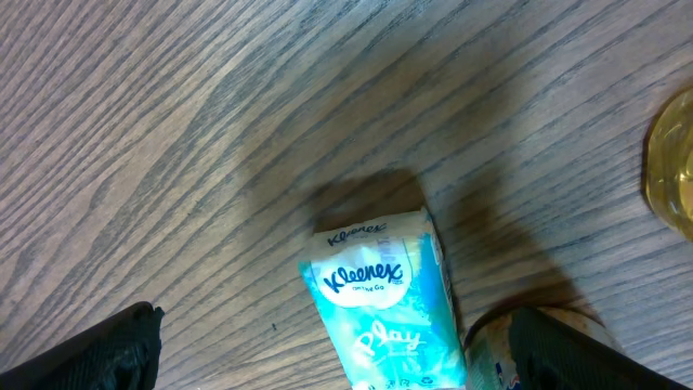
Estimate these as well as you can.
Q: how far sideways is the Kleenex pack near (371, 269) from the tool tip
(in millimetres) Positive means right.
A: 10
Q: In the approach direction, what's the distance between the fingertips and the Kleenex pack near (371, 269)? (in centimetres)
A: 3.4
